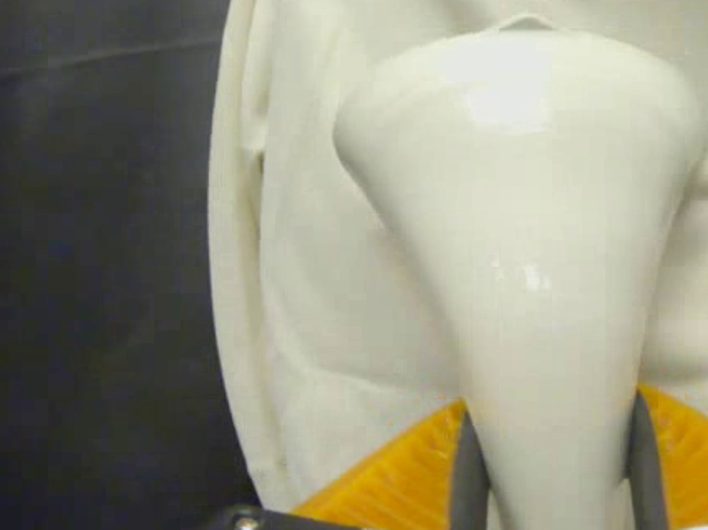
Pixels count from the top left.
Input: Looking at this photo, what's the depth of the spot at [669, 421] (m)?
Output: 0.110 metres
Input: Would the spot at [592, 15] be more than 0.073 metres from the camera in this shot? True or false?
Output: true
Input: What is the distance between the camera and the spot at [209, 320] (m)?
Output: 0.388 metres
